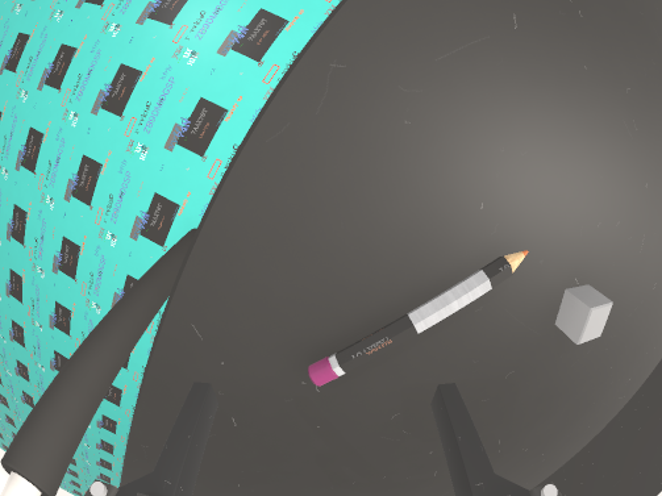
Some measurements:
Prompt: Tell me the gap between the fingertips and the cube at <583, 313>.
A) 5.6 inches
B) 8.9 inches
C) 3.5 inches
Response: A

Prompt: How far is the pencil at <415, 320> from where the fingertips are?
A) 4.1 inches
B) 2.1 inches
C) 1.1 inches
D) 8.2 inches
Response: B

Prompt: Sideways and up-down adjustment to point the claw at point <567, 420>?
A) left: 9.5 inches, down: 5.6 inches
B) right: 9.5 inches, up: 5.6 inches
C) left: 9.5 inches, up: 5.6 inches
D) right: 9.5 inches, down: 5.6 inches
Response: D

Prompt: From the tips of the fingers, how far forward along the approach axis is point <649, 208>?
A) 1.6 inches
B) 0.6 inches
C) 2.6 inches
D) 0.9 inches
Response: C

